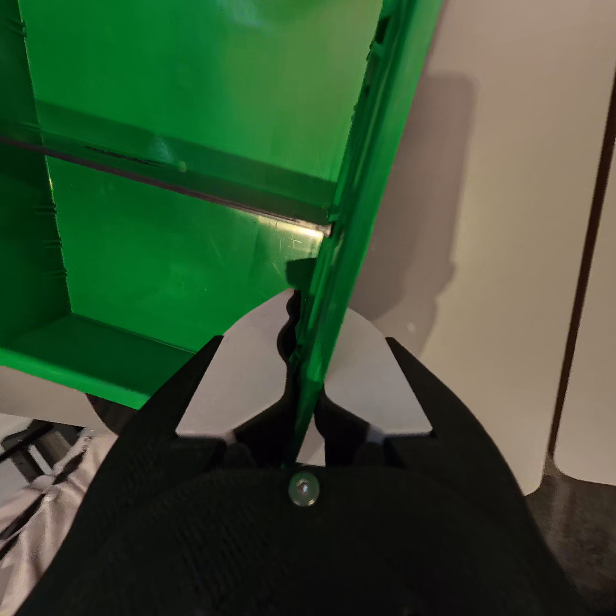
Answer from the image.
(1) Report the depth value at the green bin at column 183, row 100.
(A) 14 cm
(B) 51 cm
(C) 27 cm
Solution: A
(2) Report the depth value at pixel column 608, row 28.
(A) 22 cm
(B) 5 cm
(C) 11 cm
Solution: C
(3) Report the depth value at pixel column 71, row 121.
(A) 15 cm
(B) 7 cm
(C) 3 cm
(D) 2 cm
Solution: A
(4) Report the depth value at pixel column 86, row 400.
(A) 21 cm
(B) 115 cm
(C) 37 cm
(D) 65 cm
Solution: C
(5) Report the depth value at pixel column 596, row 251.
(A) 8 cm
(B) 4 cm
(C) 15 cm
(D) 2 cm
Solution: C
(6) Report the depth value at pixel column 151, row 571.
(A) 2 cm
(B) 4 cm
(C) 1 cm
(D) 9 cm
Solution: B
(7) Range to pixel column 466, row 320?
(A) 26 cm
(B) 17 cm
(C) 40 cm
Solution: B
